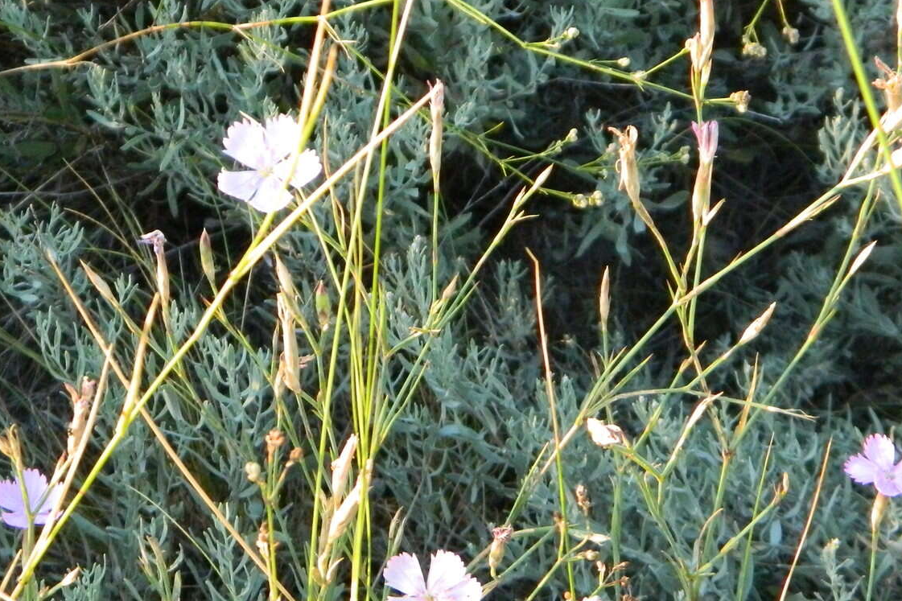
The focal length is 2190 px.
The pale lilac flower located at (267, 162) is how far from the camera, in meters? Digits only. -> 0.572
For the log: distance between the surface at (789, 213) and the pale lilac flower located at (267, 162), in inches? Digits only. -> 10.4
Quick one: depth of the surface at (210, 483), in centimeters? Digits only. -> 65.4
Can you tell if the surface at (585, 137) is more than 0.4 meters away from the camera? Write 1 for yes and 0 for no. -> 1
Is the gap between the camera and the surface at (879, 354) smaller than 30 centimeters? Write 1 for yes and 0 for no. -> 0
